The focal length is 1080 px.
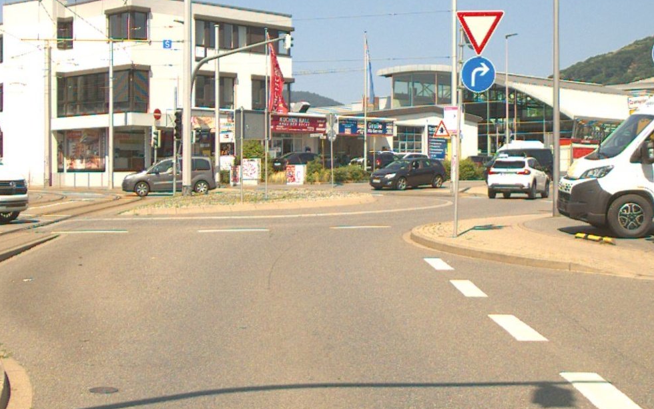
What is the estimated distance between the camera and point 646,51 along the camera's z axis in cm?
1626

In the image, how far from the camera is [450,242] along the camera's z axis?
18.1 metres

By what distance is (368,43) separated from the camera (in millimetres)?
61107

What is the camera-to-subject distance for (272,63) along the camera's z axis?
60.8 metres

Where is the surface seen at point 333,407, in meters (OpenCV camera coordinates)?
(0.04, 1.21, 6.81)

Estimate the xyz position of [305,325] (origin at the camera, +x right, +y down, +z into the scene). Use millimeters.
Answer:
(-201, 1059, 9990)

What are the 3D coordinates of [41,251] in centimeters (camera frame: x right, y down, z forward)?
(-477, 74, 1788)

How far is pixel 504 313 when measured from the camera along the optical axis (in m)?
11.0

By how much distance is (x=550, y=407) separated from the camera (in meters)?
6.78

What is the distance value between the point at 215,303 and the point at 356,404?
4991mm

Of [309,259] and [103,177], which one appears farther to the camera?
[103,177]

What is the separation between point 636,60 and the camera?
16.4 m

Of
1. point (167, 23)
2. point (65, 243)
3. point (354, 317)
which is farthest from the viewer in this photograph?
point (167, 23)

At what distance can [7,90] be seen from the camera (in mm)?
73192

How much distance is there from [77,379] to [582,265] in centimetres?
933

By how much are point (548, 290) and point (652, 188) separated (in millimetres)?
6434

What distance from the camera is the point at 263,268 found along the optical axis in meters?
15.3

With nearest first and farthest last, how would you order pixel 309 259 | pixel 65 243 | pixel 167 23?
1. pixel 309 259
2. pixel 65 243
3. pixel 167 23

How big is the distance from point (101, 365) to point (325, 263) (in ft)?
26.6

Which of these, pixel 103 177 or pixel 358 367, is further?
pixel 103 177

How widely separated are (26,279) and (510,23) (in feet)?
30.4

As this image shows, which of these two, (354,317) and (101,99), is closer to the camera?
(354,317)

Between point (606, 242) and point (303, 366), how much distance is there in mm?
10786
